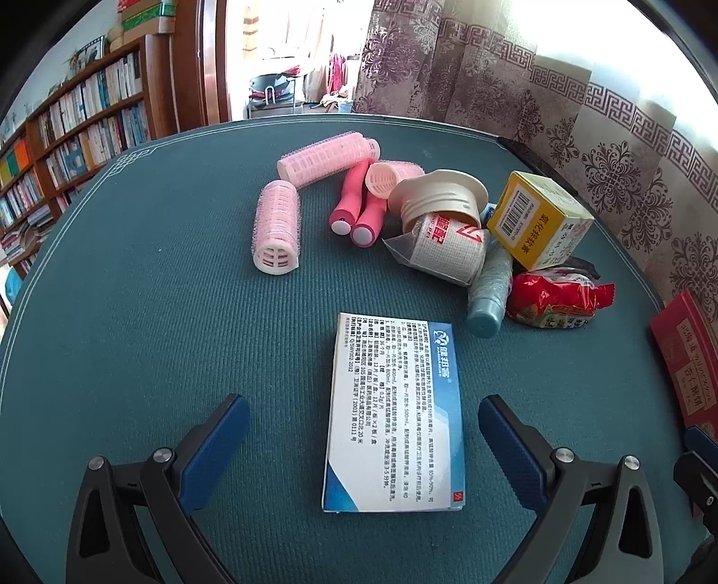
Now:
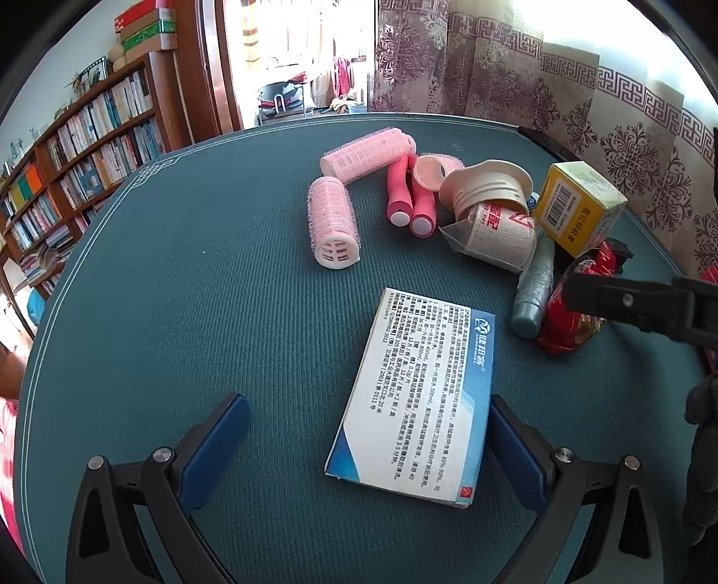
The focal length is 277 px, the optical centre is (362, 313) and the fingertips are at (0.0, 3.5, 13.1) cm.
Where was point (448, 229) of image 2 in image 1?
[391, 241]
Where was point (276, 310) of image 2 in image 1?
[215, 313]
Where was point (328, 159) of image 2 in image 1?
[283, 163]
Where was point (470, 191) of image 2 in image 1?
[418, 201]
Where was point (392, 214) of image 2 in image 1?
[333, 222]
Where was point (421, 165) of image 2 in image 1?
[374, 173]
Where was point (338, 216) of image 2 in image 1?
[280, 222]
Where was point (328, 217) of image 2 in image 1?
[270, 223]
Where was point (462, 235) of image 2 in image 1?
[407, 248]
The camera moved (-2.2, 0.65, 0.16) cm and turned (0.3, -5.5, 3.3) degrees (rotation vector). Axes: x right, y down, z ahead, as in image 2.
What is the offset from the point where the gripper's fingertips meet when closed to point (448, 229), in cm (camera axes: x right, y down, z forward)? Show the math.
In image 1: (391, 241)
Lens distortion: too large to triangulate
Depth ≈ 15.1 cm
Right of the camera ≈ 5.0 cm
Down from the camera ≈ -4.9 cm
Offset = (right, down, depth) - fingertips = (5.0, -4.9, 15.1) - (0.0, 3.5, 13.1) = (5.0, -8.4, 2.0) cm
Between the fingers? no
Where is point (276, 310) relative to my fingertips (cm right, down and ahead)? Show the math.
In image 1: (215, 313)
Lens distortion: too large to triangulate
Depth ≈ 14.3 cm
Right of the camera ≈ -4.6 cm
Down from the camera ≈ -0.2 cm
Offset = (right, down, depth) - fingertips = (-4.6, -0.2, 14.3) - (0.0, 3.5, 13.1) = (-4.6, -3.7, 1.2) cm
Between the fingers? no
